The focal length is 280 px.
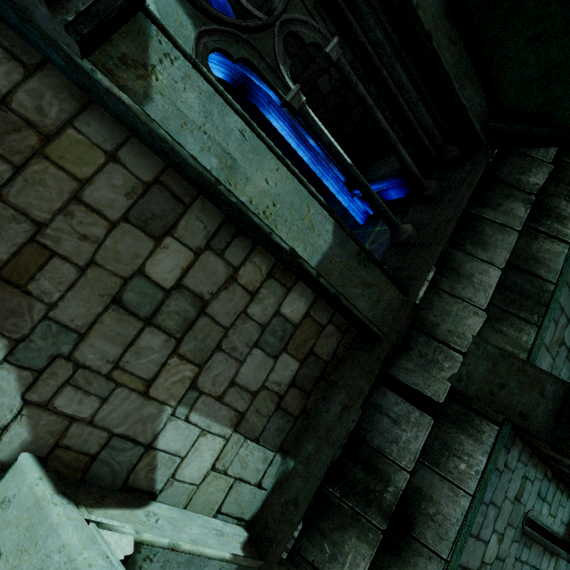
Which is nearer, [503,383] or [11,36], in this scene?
[11,36]

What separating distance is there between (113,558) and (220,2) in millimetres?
7015

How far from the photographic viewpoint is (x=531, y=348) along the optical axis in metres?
3.38

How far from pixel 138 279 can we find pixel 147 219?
1.68 feet

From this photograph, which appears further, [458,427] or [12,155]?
[458,427]

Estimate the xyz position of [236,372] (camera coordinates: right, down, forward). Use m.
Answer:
(-0.50, 0.90, 2.91)

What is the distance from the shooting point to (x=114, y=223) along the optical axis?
231cm

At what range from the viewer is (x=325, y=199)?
10.1 meters

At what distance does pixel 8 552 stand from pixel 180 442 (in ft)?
3.90

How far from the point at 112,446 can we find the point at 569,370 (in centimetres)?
634

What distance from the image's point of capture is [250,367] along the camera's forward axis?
298 centimetres

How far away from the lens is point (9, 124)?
6.52 ft

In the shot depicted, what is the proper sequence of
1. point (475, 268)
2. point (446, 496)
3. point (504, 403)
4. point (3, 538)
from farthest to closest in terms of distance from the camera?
point (475, 268) > point (504, 403) > point (446, 496) > point (3, 538)

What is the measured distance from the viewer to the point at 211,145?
2.23 meters

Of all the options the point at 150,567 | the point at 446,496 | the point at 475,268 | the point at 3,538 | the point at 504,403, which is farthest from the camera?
the point at 475,268

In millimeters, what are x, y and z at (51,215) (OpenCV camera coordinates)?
(-1743, -521, 2125)

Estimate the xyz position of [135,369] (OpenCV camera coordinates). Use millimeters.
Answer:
(-1289, 727, 2463)

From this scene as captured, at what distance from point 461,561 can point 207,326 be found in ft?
13.2

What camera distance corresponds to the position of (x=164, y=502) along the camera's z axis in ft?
8.70

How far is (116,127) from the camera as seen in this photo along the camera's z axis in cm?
228

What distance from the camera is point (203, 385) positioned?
2762mm

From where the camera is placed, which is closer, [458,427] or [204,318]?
[204,318]

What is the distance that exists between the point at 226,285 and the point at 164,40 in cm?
193
